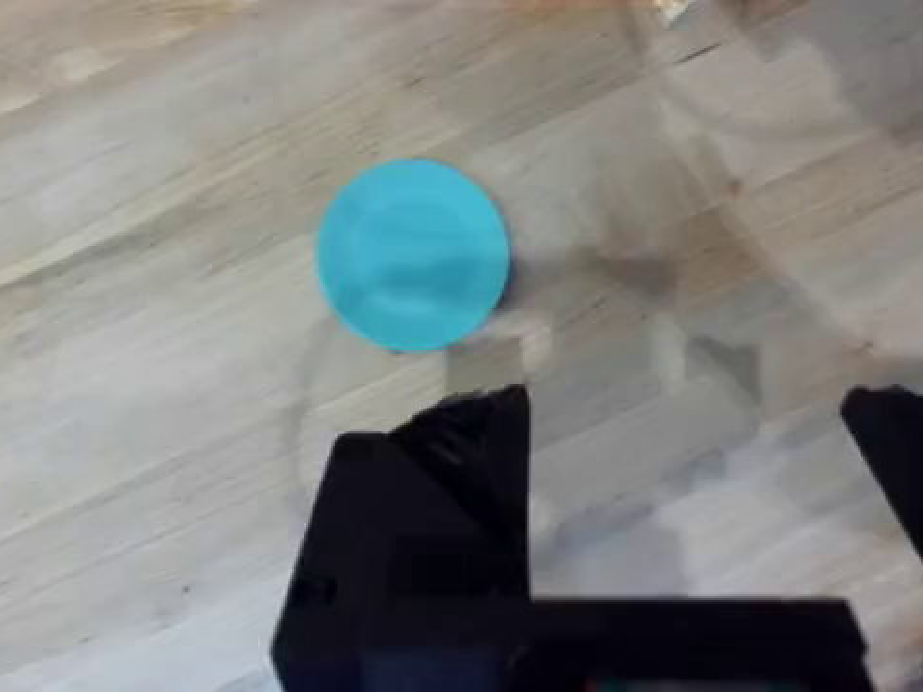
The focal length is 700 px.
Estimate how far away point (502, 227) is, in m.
0.423
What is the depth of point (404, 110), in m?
0.426
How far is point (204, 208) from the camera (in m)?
0.423
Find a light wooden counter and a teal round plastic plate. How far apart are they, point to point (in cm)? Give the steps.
Light wooden counter: at (131, 479), depth ≈ 42.4 cm
Teal round plastic plate: at (412, 250), depth ≈ 42.3 cm
Offset in the image plane ≈ 21.9 cm
Depth offset = 42.4 − 42.3 = 0.1 cm
Straight-line distance = √(offset in the image plane² + depth offset²) = √(21.9² + 0.1²) = 21.9 cm
